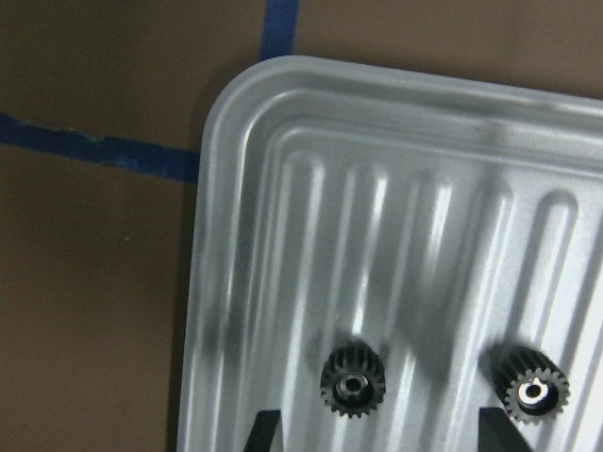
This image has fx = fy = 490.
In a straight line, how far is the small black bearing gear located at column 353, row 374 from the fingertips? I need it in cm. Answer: 2.1 cm
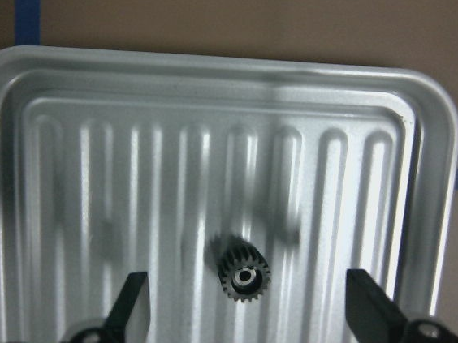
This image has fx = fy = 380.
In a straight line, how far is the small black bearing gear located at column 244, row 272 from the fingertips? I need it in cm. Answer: 0.5 cm
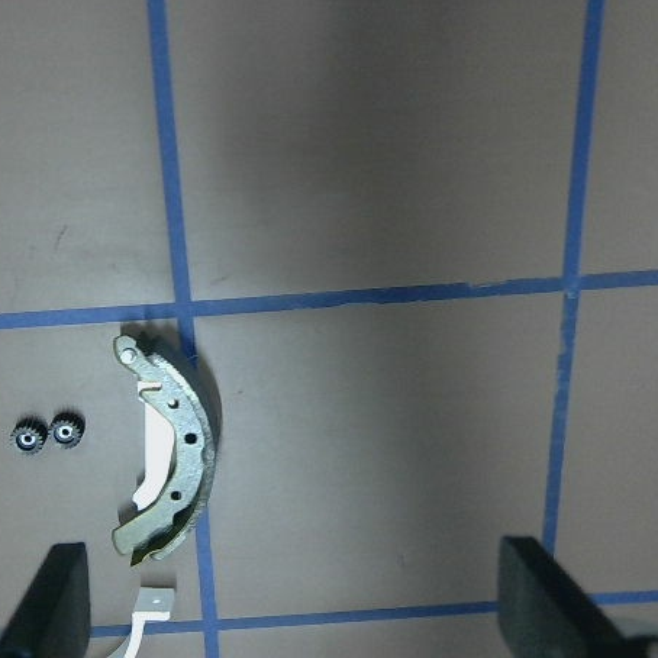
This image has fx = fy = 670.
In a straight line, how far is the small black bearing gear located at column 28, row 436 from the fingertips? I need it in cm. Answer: 33.7 cm
